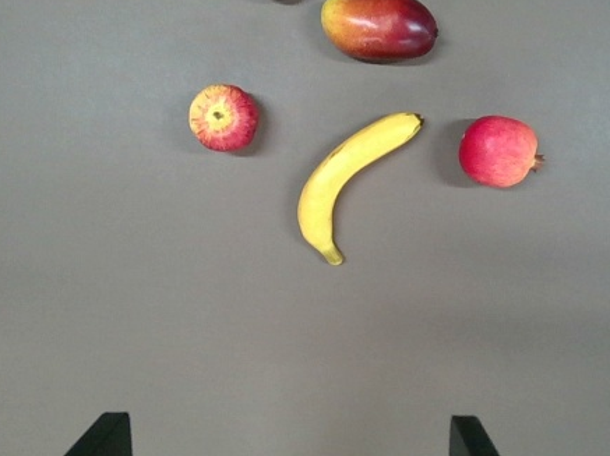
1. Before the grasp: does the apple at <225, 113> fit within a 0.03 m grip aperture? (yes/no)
no
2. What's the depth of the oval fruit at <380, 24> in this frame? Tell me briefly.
Estimated at 0.544 m.
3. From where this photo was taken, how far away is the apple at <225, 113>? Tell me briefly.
Looks like 0.555 m.
